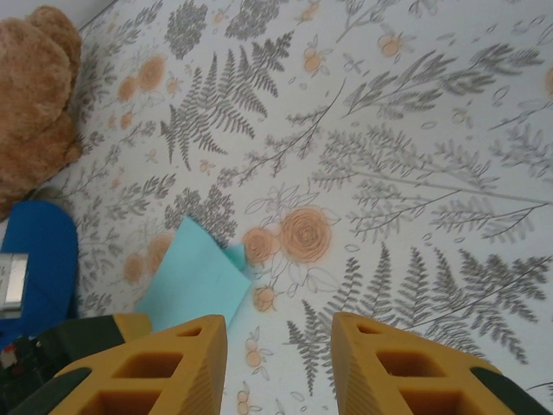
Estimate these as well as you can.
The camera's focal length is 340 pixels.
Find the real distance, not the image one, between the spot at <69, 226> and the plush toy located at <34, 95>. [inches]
The distance is about 5.7 in.
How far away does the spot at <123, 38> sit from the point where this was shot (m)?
Somewhere near 0.397 m.
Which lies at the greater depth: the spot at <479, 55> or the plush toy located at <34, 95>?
My answer is the plush toy located at <34, 95>.
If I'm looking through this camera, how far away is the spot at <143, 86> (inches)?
The depth is 14.3 in.
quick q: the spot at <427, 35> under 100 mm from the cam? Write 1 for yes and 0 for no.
0
